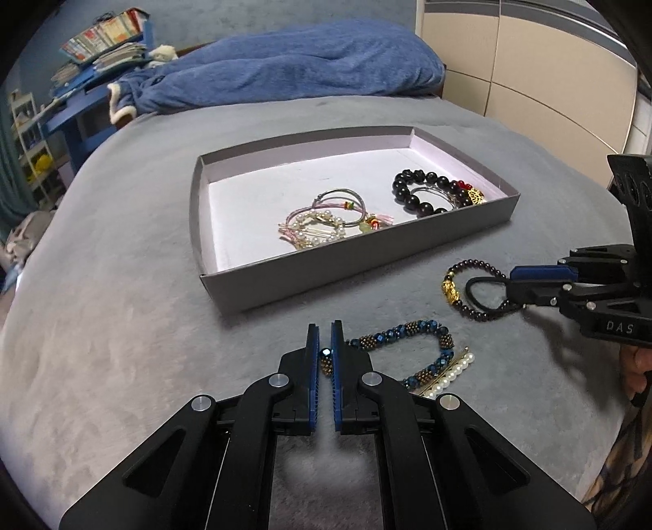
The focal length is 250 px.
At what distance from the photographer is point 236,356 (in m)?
0.123

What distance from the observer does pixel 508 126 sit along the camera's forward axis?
0.989m

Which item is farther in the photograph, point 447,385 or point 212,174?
point 212,174

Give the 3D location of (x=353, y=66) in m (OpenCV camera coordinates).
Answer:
(0.108, -0.801, 0.749)

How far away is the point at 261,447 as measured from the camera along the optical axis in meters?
0.051

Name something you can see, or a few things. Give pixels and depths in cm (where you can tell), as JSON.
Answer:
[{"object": "grey shallow box", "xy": [227, 281], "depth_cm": 11.7}, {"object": "black bead bracelet", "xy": [406, 180]}, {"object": "blue blanket", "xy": [285, 69], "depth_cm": 70.2}, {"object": "black hair tie", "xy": [477, 281]}, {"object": "grey bedspread", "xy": [122, 325], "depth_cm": 12.9}, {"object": "pearl hair clip", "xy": [452, 373], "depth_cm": 11.2}]

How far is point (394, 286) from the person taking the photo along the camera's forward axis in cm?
15.7

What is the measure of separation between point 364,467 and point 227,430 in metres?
0.064

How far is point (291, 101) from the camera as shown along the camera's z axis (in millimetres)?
618

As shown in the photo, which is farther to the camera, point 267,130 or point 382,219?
point 267,130

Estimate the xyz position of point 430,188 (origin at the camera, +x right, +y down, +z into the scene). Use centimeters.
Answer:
(11.0, -8.5, 24.0)

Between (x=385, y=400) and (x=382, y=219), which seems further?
(x=382, y=219)

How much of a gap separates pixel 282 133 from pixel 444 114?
55.6 cm

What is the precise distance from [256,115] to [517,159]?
0.595 metres

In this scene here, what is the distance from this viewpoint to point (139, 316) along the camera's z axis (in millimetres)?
136

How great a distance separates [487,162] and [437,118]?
0.317 metres

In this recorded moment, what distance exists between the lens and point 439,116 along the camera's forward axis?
56.9 centimetres

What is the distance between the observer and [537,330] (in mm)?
128
